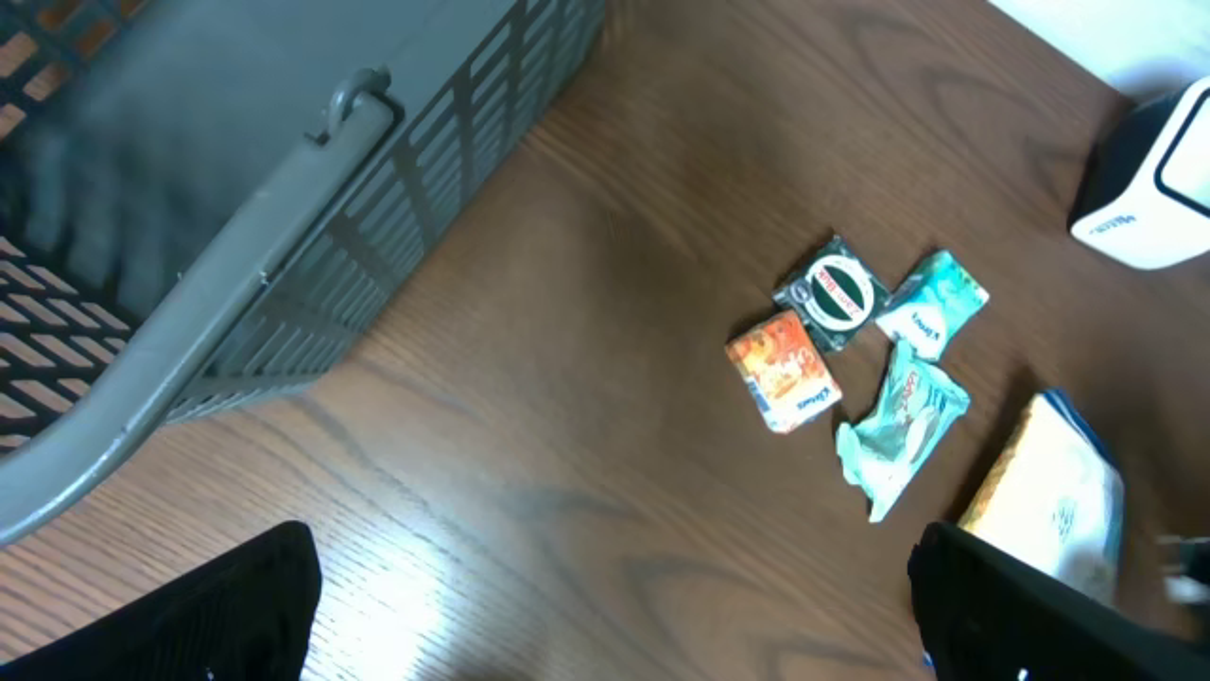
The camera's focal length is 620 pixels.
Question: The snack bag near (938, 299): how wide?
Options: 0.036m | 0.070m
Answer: 0.070m

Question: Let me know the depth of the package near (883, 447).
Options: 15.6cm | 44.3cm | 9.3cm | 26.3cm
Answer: 44.3cm

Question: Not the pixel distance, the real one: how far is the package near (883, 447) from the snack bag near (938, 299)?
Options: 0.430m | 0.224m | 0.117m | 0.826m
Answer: 0.117m

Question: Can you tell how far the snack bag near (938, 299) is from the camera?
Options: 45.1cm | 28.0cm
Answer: 45.1cm

